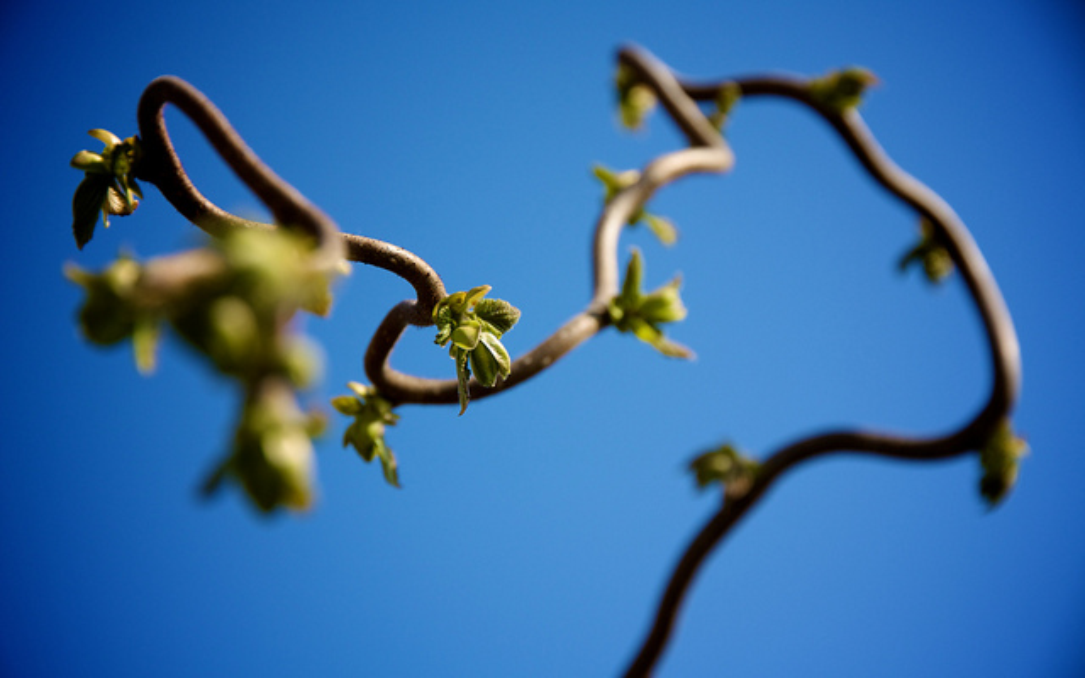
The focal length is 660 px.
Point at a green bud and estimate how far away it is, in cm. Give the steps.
Position in the image: (475, 336)
Edge pixels: (465, 409), (472, 288)
Size in the image = √((472 - 465)² + (409 - 288)²) = 121 px
Actual size ≈ 2.2 cm
Depth = focal length · actual size / size in the image = 660 · 2.2 / 121 = 12.0 cm
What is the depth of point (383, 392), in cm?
13.2
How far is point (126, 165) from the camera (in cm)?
12.4
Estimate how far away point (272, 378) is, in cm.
6.2
